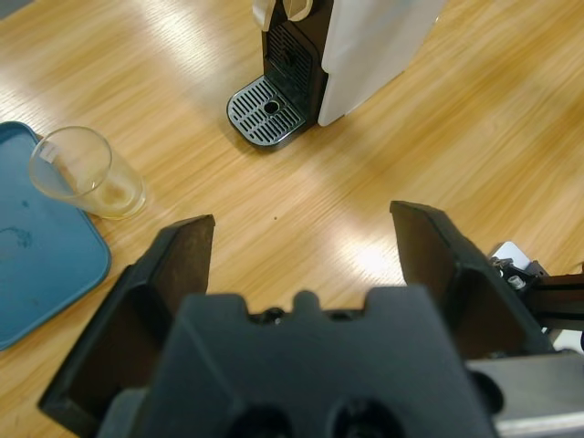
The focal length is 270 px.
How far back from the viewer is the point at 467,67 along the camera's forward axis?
1.355 feet

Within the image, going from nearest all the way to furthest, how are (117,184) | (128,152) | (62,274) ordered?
(117,184)
(62,274)
(128,152)

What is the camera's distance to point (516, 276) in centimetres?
31.3

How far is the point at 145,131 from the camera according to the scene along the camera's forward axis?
34.2 cm

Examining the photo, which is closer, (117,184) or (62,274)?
(117,184)

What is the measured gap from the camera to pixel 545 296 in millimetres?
285

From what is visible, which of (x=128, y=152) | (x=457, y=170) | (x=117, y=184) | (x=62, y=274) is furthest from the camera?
(x=457, y=170)

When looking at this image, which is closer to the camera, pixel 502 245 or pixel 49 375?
pixel 49 375

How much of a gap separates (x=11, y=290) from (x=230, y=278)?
0.784ft

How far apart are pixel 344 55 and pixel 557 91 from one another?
417 mm

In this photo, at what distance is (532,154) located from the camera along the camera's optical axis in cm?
39.1

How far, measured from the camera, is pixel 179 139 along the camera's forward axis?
344 mm

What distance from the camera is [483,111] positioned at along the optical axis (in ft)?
1.306

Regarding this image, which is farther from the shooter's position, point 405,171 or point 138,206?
point 405,171

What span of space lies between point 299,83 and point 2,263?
38.9 cm

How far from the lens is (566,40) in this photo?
1.485 feet

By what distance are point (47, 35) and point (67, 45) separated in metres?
0.038

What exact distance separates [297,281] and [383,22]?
275 millimetres

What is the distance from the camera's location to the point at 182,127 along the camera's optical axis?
0.348 metres

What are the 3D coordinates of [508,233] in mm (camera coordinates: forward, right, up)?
(361, 283, 5)

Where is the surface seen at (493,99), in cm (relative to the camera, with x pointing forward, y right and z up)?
(40.5, 29.5, 20.6)

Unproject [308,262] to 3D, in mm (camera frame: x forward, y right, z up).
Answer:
(328, 13, -31)

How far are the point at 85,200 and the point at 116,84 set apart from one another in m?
0.200
